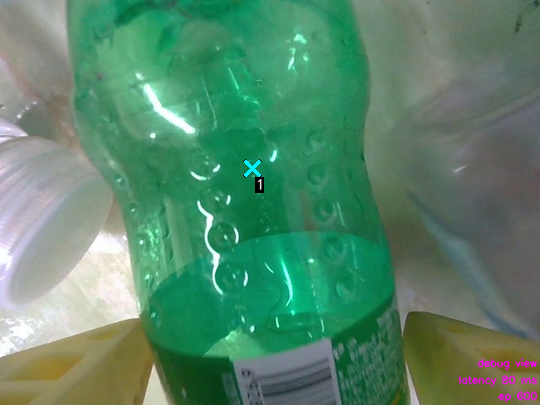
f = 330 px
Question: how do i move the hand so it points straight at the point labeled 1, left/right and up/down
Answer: 0.6cm to the left / 4.7cm up.

